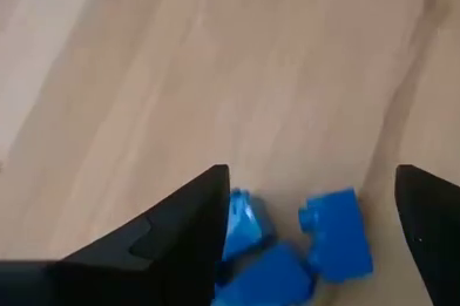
object length the small blue studded plastic bricks: 3 cm
lens-to-small blue studded plastic bricks distance: 15 cm
the small blue studded plastic bricks breadth: 2 cm
